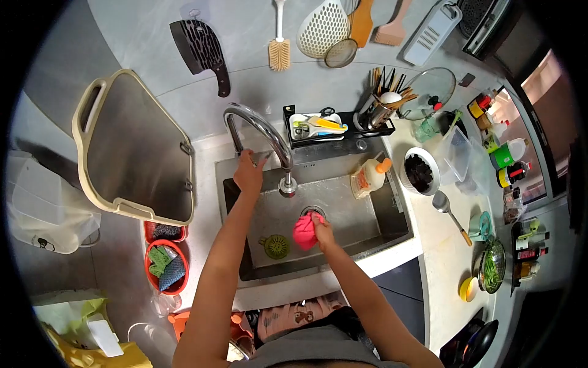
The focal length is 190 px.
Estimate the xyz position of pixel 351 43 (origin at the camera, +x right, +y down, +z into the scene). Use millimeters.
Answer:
(136, -334, 337)

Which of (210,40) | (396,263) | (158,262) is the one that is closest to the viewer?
(210,40)

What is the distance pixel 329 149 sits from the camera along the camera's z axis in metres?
0.702

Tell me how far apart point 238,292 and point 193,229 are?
0.841 feet

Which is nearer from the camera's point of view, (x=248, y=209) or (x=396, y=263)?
(x=248, y=209)

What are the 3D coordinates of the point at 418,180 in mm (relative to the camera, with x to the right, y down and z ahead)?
(497, -19, 635)

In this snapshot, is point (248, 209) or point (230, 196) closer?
point (248, 209)

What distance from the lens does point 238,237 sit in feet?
1.302

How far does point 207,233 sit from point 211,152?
30.1 centimetres

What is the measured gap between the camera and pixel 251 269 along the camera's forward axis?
70.7 centimetres

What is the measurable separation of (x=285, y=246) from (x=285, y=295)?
25.0 cm

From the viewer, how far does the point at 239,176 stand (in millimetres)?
482

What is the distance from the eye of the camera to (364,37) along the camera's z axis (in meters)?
0.318

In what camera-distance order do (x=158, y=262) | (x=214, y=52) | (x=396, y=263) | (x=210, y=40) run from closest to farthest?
(x=210, y=40), (x=214, y=52), (x=158, y=262), (x=396, y=263)

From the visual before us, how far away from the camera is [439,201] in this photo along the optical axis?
2.339 feet

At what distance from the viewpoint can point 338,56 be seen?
1.209ft

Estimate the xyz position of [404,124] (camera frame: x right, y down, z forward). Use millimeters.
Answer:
(538, -299, 772)

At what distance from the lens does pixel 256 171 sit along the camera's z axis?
0.500m

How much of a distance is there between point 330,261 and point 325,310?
0.505 ft

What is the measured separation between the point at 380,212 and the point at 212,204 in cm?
75.3

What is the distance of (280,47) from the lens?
0.318 m

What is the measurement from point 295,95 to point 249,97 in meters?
0.144

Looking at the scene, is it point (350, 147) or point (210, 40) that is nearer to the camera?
point (210, 40)
